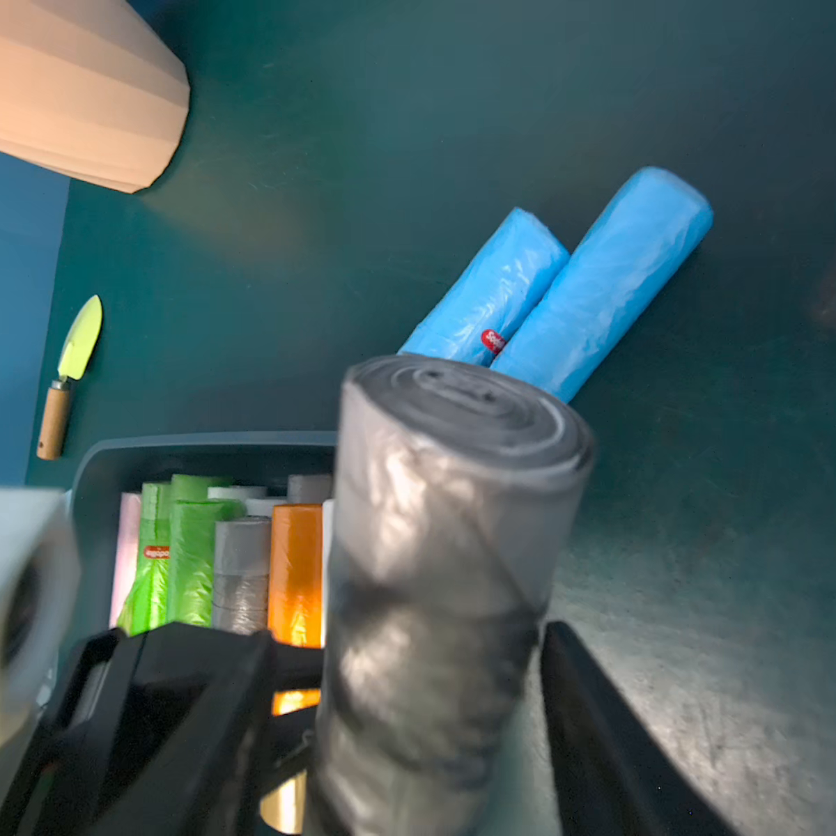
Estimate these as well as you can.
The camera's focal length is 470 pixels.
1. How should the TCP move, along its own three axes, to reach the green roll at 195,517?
left by 12.9 cm; down by 11.0 cm; forward by 17.5 cm
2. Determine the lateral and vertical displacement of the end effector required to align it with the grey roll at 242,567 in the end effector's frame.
left by 9.1 cm; down by 11.8 cm
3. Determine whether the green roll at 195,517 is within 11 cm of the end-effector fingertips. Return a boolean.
false
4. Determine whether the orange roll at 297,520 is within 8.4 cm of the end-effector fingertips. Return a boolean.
false
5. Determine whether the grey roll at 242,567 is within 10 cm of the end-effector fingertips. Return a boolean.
false
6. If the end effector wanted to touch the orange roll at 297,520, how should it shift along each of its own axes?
left by 5.5 cm; down by 8.5 cm; forward by 14.3 cm
